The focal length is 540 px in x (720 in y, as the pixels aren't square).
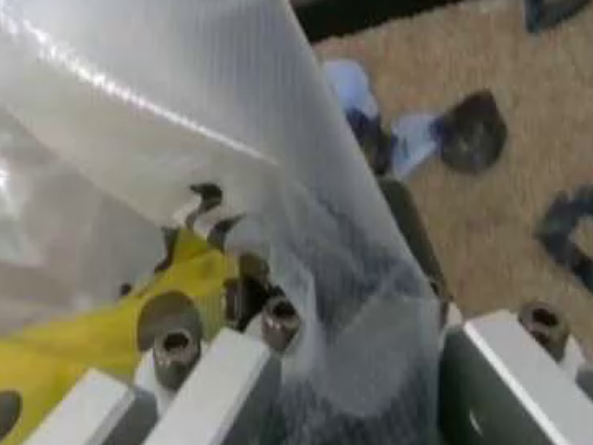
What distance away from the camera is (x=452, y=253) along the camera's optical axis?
1.424 ft

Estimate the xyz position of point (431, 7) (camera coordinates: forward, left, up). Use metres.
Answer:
(0.522, -0.131, 0.159)

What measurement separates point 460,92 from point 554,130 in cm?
8.0

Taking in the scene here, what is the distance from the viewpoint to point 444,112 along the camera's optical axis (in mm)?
480

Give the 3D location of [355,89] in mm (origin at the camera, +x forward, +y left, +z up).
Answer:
(516, -57, 97)

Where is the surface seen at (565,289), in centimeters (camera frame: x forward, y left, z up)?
(39.5, -19.0, -3.5)

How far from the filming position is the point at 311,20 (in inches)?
21.97

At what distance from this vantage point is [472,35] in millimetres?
496

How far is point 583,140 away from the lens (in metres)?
0.429

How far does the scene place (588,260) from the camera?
0.396m

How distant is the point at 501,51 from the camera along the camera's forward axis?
0.481 m

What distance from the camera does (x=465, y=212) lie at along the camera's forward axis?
17.39 inches

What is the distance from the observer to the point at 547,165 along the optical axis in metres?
0.432
